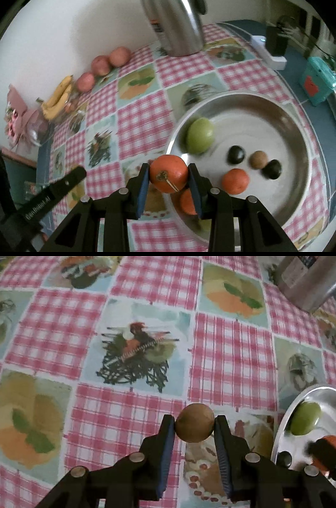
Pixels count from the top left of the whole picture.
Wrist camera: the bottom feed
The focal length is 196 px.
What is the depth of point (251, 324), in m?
0.282
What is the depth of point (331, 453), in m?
0.123
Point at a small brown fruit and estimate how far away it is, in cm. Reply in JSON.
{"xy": [195, 421], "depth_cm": 11.0}
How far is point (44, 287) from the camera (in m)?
0.217
